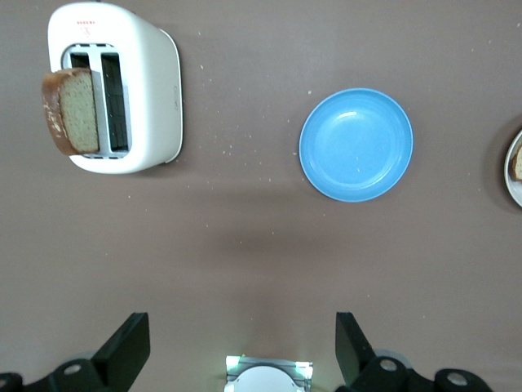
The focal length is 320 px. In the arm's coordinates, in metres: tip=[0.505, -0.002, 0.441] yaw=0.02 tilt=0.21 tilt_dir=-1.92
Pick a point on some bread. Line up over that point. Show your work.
Bread: pixel (68, 94)
Spot straight below the gripper: (276, 164)
Error right in the picture ≈ -0.240 m
Error up in the picture ≈ 0.126 m
Picture right, in the arm's axes = (cos(yaw), sin(yaw)) = (cos(0.02), sin(0.02)) = (1.000, 0.020)
Picture up, in the arm's axes = (-sin(yaw), cos(yaw)) = (-0.020, 1.000)
Move = error right × picture right + error up × picture up = -0.240 × (1.000, 0.020) + 0.126 × (-0.020, 1.000) = (-0.243, 0.121) m
Target = tip + move = (0.505, -0.002) + (-0.243, 0.121) = (0.262, 0.119) m
Distance to move = √((-0.243)² + 0.121²) = 0.271 m
Already lined up (within 0.02 m)? 0.271 ≥ 0.02, so no
